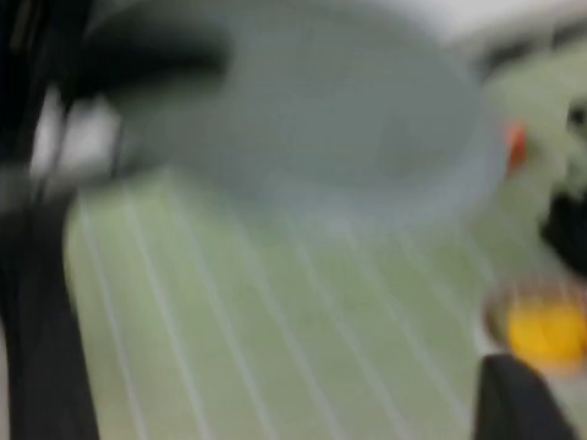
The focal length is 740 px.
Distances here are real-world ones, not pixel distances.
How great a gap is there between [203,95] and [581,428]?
0.272 metres

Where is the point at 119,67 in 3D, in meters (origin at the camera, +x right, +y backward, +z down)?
(-0.070, -0.295, -0.061)

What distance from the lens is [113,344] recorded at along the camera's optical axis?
22.27 inches

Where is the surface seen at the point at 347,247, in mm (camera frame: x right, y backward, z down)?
(45, -608, 23)

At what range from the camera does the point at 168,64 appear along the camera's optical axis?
304 millimetres

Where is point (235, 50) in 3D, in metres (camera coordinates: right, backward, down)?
(-0.026, -0.328, -0.075)

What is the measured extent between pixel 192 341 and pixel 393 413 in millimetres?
159

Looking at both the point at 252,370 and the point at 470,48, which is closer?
the point at 252,370

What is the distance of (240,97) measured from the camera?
34.4cm

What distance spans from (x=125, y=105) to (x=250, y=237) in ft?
1.051

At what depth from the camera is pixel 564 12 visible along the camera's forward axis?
81.1cm

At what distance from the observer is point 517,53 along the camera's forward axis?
82.8 cm

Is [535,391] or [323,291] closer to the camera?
[535,391]

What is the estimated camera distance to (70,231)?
658 mm

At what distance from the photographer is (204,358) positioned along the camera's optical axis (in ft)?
1.793

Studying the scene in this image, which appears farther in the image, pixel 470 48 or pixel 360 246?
pixel 470 48

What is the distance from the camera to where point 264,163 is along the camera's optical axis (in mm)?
367

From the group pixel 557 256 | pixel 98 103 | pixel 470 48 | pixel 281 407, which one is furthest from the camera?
pixel 470 48

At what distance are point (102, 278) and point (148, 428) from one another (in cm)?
15.5

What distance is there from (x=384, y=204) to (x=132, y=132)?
0.127 meters

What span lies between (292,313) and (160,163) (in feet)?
0.804

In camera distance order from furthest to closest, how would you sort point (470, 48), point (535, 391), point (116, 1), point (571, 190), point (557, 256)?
1. point (470, 48)
2. point (571, 190)
3. point (557, 256)
4. point (116, 1)
5. point (535, 391)

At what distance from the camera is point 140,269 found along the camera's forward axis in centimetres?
61.9
